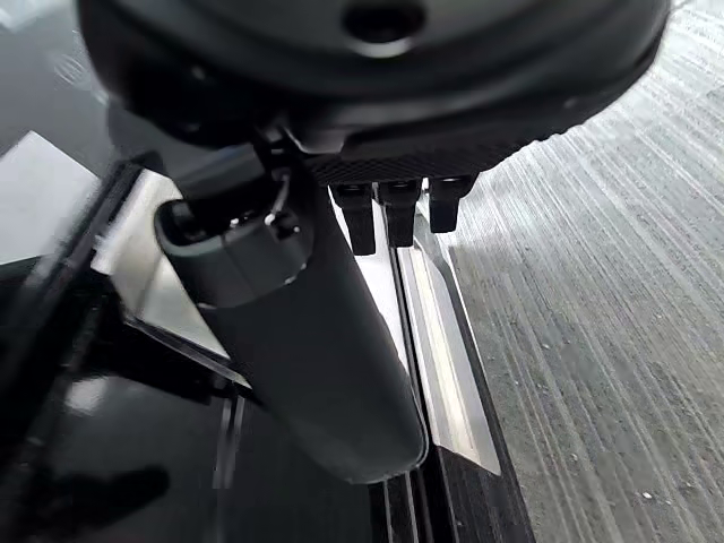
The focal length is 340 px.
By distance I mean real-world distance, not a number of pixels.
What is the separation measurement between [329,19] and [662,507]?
64.6 cm

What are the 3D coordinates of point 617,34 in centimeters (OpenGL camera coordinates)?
(3.1, 3.1, -4.2)

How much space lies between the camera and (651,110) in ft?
2.453

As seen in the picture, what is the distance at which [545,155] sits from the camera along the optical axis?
0.870 meters

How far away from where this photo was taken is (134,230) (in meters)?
0.182

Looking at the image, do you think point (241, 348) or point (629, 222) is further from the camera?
point (629, 222)

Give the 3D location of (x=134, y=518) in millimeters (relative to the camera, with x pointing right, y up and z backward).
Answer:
(-95, -99, -142)

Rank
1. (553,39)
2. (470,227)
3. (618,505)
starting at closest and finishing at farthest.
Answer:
(553,39), (618,505), (470,227)

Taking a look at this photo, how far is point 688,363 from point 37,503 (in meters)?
0.703

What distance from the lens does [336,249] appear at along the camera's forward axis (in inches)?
2.73

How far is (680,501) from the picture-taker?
429 mm

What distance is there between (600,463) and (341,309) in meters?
0.620

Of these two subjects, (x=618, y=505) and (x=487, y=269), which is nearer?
(x=618, y=505)

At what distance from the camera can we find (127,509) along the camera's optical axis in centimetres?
14.2

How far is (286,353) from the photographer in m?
0.069

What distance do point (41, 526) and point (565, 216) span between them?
872 millimetres

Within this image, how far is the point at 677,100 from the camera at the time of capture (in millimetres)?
721

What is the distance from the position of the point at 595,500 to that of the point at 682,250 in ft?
1.410

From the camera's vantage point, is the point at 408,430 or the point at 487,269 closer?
the point at 408,430

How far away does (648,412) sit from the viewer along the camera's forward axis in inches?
19.66

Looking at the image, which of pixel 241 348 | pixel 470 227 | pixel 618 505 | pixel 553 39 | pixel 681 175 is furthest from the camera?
pixel 470 227

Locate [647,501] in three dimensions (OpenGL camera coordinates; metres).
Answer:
(0.379, -0.291, -0.450)

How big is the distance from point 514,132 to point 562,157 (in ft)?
3.097
